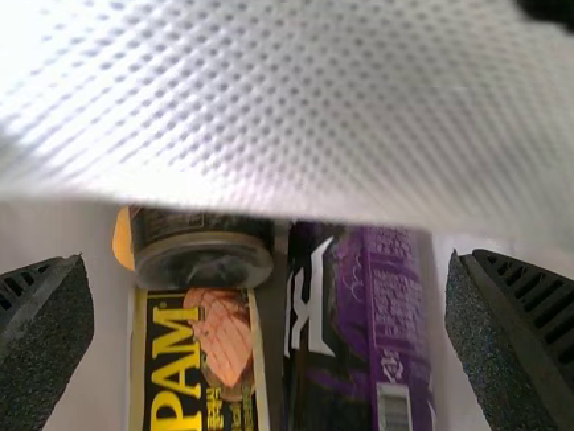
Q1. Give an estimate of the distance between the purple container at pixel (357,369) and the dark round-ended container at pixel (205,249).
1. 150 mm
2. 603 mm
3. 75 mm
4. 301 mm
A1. 3

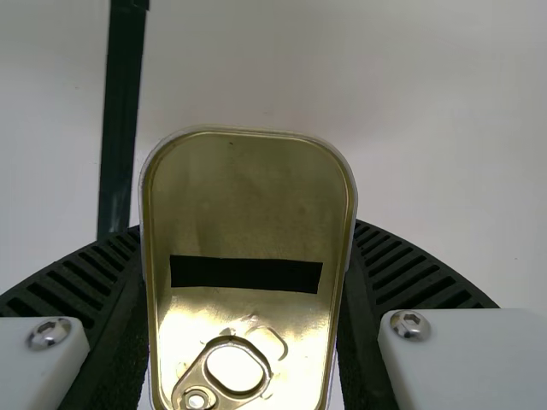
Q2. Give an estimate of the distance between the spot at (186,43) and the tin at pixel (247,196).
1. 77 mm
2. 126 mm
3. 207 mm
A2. 2

